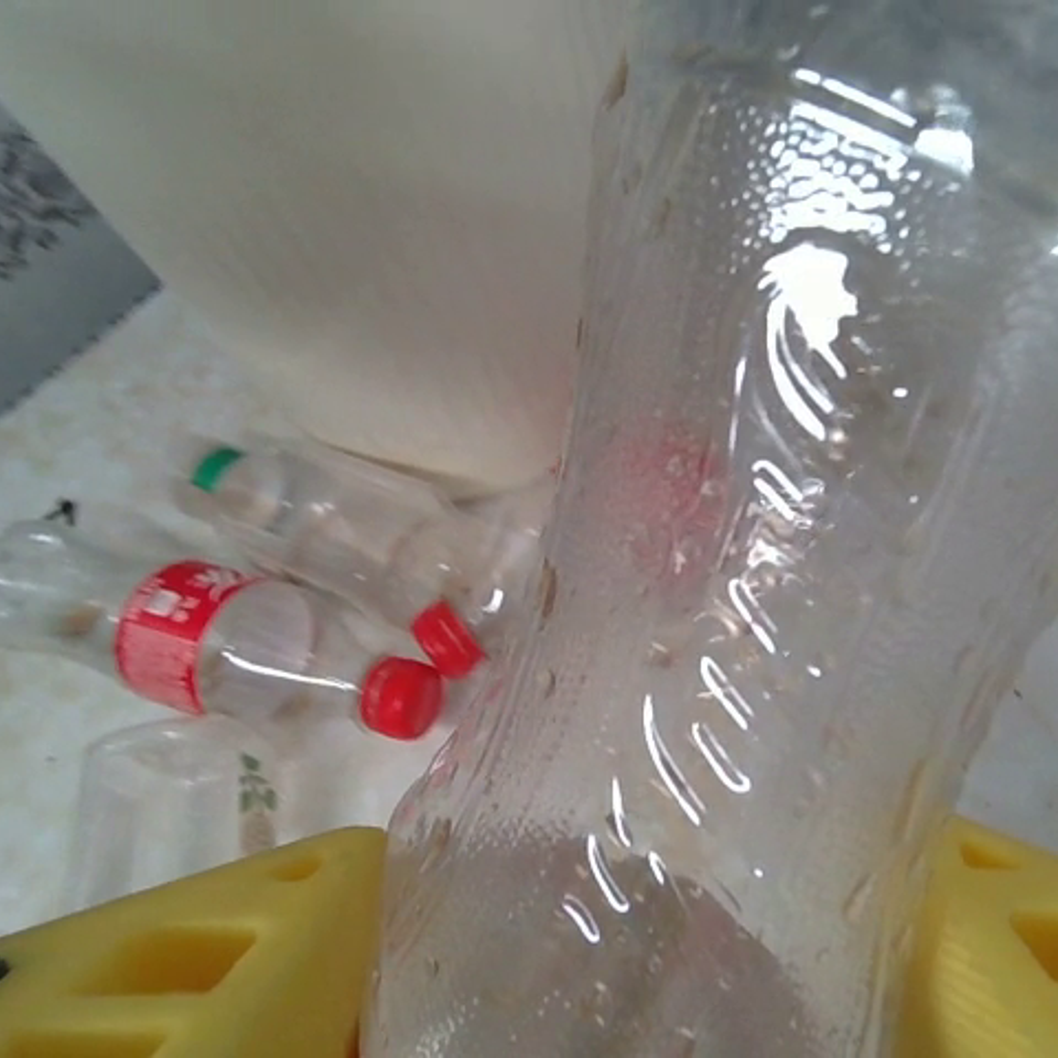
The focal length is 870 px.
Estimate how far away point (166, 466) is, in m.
0.488
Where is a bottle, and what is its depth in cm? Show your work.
Location: (201, 638)
Edges: (179, 711), (219, 564)
Size in the image = sqrt((219 - 179)^2 + (711 - 564)^2) = 152 px
Actual size ≈ 6.1 cm
Depth = focal length * actual size / size in the image = 870 * 6.1 / 152 = 34.9 cm
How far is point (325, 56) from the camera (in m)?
0.241
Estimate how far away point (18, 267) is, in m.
0.588
